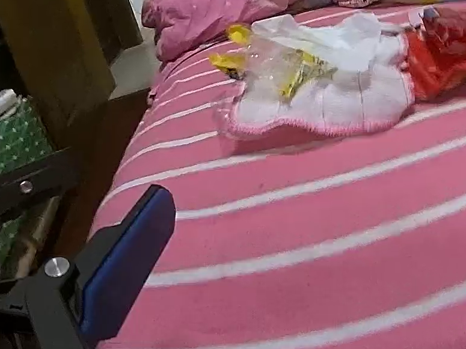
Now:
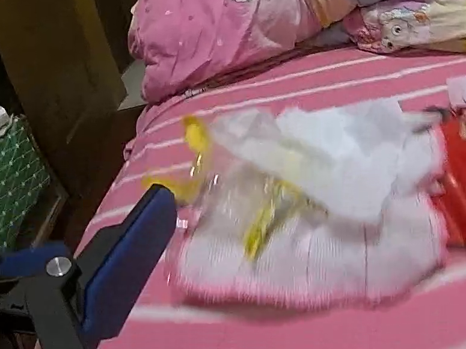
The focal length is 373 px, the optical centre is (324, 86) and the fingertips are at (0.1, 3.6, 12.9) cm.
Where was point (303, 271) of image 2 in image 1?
[320, 112]
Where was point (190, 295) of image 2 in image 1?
[241, 137]
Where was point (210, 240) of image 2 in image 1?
[254, 99]
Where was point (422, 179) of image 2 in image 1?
[393, 57]
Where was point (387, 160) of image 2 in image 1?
[369, 47]
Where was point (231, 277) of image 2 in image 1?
[273, 116]
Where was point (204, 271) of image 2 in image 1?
[252, 116]
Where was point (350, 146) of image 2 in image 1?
[342, 44]
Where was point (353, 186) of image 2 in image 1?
[348, 58]
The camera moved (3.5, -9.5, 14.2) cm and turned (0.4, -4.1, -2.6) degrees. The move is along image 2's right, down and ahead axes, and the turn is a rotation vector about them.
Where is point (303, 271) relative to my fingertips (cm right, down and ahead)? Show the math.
In image 1: (320, 112)
Lens distortion: too large to triangulate
Depth ≈ 22.7 cm
Right of the camera ≈ -1.4 cm
Down from the camera ≈ 12.4 cm
Offset = (right, down, depth) − fingertips = (-1.4, 12.4, 22.7) − (0.1, 3.6, 12.9) = (-1.5, 8.8, 9.8) cm
If I closed now, would that point be between the fingertips? no
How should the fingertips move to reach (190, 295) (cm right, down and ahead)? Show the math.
In image 1: (241, 137)
Lens distortion: too large to triangulate
Depth ≈ 24.0 cm
Right of the camera ≈ -10.3 cm
Down from the camera ≈ 16.0 cm
Offset = (right, down, depth) − fingertips = (-10.3, 16.0, 24.0) − (0.1, 3.6, 12.9) = (-10.4, 12.4, 11.1) cm
If I closed now, would that point be between the fingertips? no
